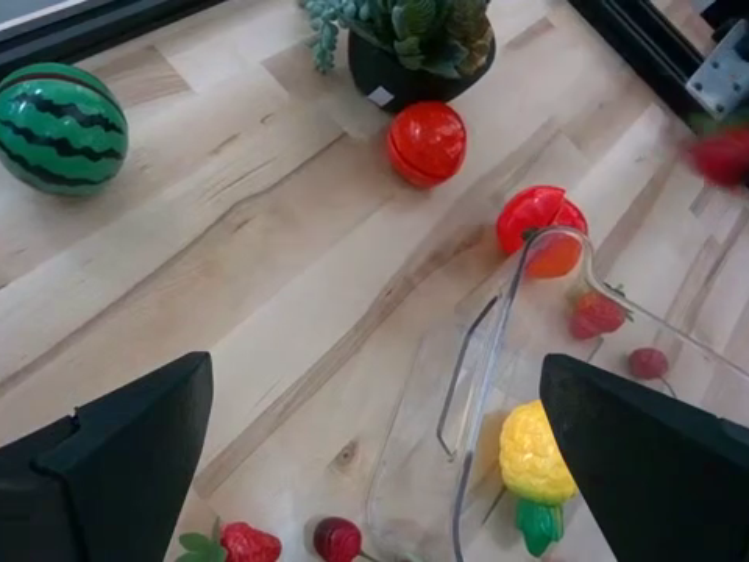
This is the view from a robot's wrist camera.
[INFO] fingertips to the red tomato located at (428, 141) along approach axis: 238 mm
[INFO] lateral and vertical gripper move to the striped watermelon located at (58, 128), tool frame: left 135 mm, up 45 mm
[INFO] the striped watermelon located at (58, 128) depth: 227 mm
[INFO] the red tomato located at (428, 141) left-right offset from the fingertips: right 49 mm
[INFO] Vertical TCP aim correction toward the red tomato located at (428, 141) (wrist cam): up
